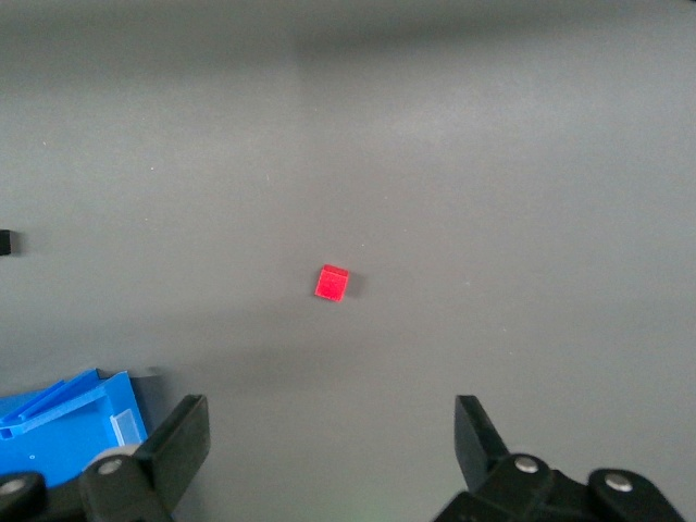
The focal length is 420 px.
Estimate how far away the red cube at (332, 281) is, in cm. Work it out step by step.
Real size ≈ 4.2 cm
Endpoints: (328, 298), (337, 267)
Size in pixels = √((337 − 328)² + (298 − 267)²) = 32 px
Depth = focal length × real size ÷ size in pixels = 420 × 4.2 ÷ 32 = 55.1 cm
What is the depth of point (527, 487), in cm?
9.5
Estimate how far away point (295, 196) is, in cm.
56.7
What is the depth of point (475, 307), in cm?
59.2
